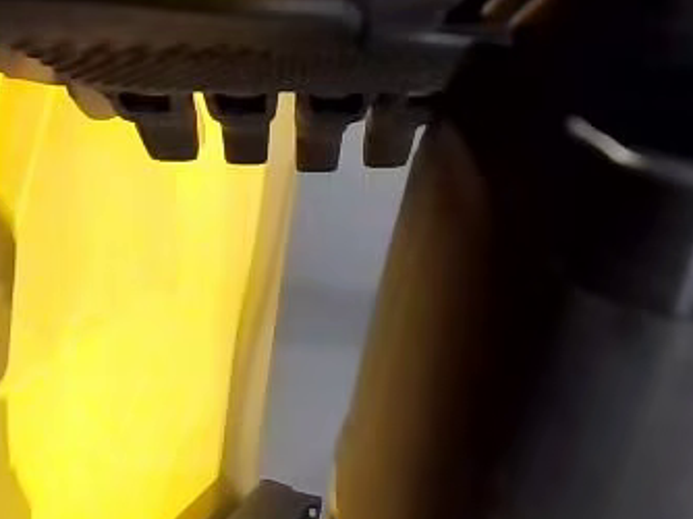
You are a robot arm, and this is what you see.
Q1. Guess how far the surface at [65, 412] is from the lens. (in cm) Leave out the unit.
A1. 13.8

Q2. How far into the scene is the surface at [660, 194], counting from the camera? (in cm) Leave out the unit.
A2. 4.4

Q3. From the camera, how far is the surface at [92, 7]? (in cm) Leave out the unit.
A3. 4.8

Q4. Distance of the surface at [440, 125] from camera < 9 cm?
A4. Yes.

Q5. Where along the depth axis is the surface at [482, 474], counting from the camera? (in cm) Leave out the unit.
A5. 5.4

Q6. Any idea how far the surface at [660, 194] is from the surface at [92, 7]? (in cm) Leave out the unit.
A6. 4.5

